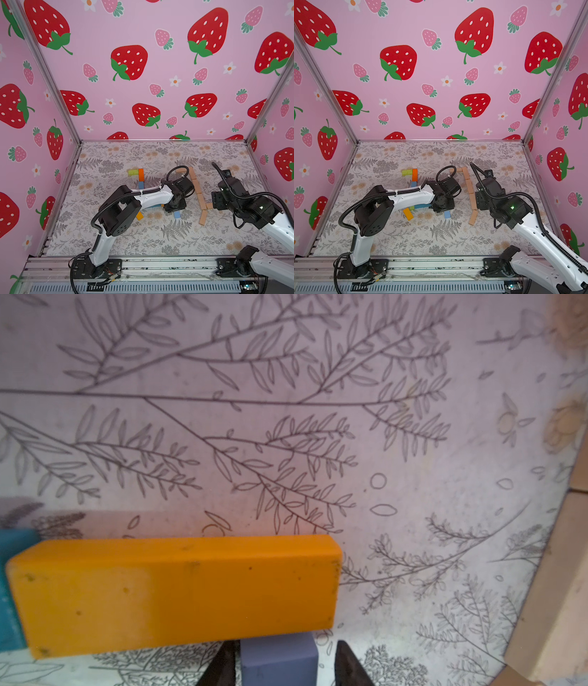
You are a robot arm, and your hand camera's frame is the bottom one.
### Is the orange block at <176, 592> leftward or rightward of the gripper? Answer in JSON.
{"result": "left"}

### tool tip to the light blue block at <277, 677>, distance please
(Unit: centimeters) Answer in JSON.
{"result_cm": 1.9}

